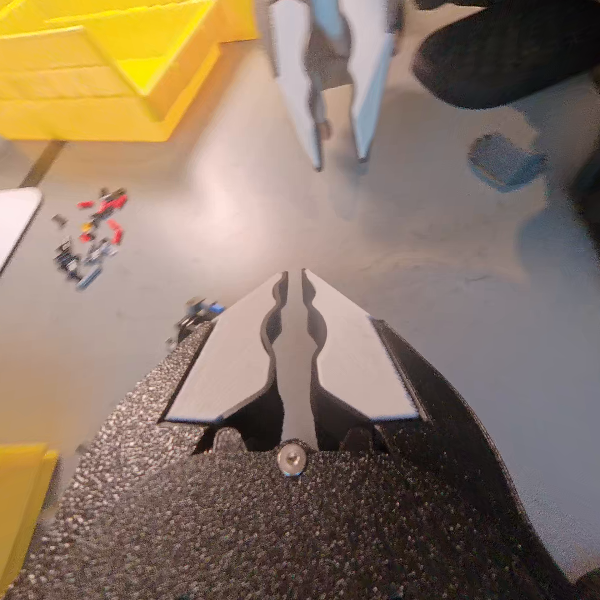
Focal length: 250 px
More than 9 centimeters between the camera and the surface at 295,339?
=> yep
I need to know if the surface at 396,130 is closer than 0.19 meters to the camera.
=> nope
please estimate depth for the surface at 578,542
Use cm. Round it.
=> about 12 centimeters
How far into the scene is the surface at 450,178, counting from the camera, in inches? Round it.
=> about 8 inches
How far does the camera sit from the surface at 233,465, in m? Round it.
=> about 0.05 meters
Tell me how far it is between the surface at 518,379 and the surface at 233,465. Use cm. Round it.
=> about 17 centimeters
